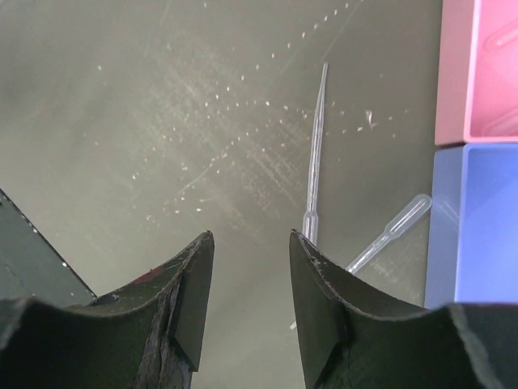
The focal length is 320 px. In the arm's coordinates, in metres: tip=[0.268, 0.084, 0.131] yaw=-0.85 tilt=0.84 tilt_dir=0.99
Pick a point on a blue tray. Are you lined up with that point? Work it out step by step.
Blue tray: pixel (473, 222)
Where the gripper would land, going straight down: (293, 211)
Offset right in the picture ~ 0.130 m
Offset up in the picture ~ -0.002 m
Picture right, in the arm's axes = (cos(yaw), sin(yaw)) = (cos(-0.85), sin(-0.85)) = (0.660, -0.751)
Picture up, in the arm's axes = (-sin(yaw), cos(yaw)) = (0.751, 0.660)
Move = offset right * picture right + offset up * picture up = 0.130 * (0.660, -0.751) + (-0.002) * (0.751, 0.660) = (0.084, -0.099) m
Target = tip + move = (0.268, 0.084) + (0.084, -0.099) = (0.352, -0.015) m
Distance to move = sqrt(0.084**2 + (-0.099)**2) = 0.130 m
Lined up (within 0.02 m)? 0.130 >= 0.02, so no
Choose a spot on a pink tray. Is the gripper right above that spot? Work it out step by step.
Pink tray: pixel (464, 113)
Where the gripper would land, going straight down: (293, 211)
Offset right in the picture ~ 0.100 m
Offset up in the picture ~ 0.062 m
Picture right, in the arm's axes = (cos(yaw), sin(yaw)) = (cos(-0.85), sin(-0.85)) = (0.660, -0.751)
Picture up, in the arm's axes = (-sin(yaw), cos(yaw)) = (0.751, 0.660)
Move = offset right * picture right + offset up * picture up = 0.100 * (0.660, -0.751) + 0.062 * (0.751, 0.660) = (0.113, -0.034) m
Target = tip + move = (0.268, 0.084) + (0.113, -0.034) = (0.381, 0.050) m
Distance to move = sqrt(0.113**2 + (-0.034)**2) = 0.118 m
Lined up (within 0.02 m)? 0.118 >= 0.02, so no
